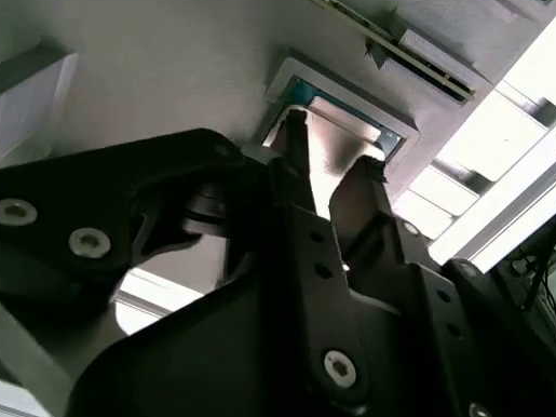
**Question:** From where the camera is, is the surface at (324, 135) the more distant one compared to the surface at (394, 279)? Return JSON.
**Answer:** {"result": true}

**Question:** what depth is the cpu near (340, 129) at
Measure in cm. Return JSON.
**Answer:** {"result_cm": 15.6}

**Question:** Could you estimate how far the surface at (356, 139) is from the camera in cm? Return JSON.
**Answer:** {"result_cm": 15.8}

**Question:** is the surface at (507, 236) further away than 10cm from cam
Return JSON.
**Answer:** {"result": true}

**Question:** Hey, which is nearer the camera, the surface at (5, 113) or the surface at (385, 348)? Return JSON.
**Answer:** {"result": "surface at (385, 348)"}

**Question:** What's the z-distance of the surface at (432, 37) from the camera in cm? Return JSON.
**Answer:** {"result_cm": 14.7}

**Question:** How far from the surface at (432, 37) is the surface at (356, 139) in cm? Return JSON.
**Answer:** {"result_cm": 4.5}

